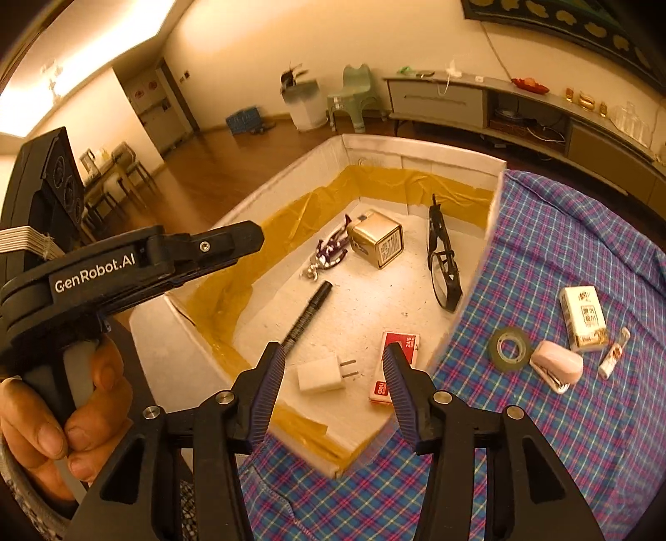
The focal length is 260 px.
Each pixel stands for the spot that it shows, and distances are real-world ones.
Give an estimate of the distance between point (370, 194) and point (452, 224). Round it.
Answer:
Approx. 13 cm.
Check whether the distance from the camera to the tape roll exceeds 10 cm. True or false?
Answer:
True.
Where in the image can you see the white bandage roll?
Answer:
Not visible.
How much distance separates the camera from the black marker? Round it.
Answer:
Approx. 28 cm.
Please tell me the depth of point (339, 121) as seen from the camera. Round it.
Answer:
Approx. 193 cm.
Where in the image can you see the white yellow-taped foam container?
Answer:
(421, 146)
